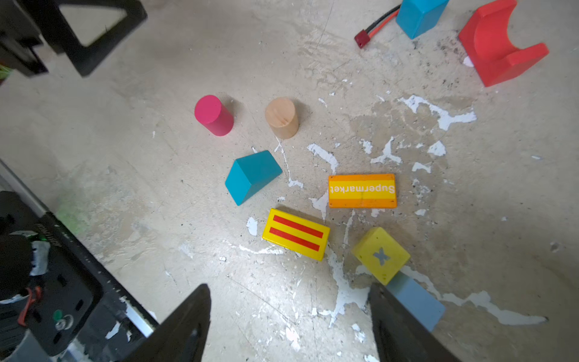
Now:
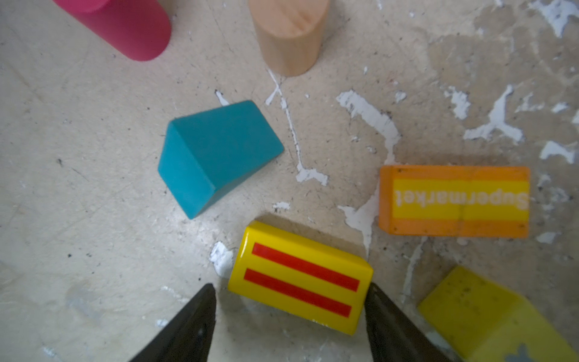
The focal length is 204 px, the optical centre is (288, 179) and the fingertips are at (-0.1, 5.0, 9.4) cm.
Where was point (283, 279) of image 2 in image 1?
[287, 232]
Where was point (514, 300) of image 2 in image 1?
[377, 229]
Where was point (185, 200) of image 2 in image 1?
[236, 196]
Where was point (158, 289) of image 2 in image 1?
[221, 241]
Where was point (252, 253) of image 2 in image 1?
[273, 220]
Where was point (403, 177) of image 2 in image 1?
[333, 180]
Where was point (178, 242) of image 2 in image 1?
[231, 217]
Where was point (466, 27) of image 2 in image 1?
[368, 112]
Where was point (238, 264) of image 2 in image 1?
[266, 224]
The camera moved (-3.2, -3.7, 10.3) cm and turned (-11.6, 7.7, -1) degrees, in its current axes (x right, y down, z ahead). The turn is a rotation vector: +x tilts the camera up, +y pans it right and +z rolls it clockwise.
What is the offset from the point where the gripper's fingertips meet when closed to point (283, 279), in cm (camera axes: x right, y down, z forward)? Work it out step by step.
In image 1: (287, 232)
Lens distortion: small
Without the rotation = (287, 232) rotated by (11.6, -7.7, 1) degrees = (259, 190)
Shift in y = 190 - 279 = -89 px
Pixels from centre = 190 - 179 = 11 px
Depth = (focal length * move down - pixels from centre * move ahead) / shift = (204 * (-3.7) - 11 * 10.3) / (-89) = (-754.8 - 113.3) / (-89) = -868.1 / (-89) = 9.8 cm
Right of the camera ~ -0.3 cm
Down from the camera ~ 4.5 cm
From the fingertips = (right, down, depth) - fingertips = (-0.3, 4.5, 9.8) - (-0.1, 5.0, 9.4) = (-0.2, -0.5, 0.4) cm
Between the fingers? maybe
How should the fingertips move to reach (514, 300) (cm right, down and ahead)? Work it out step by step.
In image 1: (377, 229)
Lens distortion: small
Without the rotation = (377, 229) rotated by (11.6, -7.7, 1) degrees = (344, 187)
Shift in x = 344 - 514 = -170 px
Pixels from centre = 344 - 288 = 56 px
Depth = (focal length * move right - pixels from centre * move ahead) / shift = (204 * (-3.2) - 56 * 10.3) / (-170) = (-652.8 - 576.8) / (-170) = -1229.6 / (-170) = 7.2 cm
Right of the camera ~ 8.1 cm
Down from the camera ~ 4.0 cm
From the fingertips = (right, down, depth) - fingertips = (8.1, 4.0, 7.2) - (-0.1, 5.0, 9.4) = (8.2, -1.0, -2.2) cm
Between the fingers? no
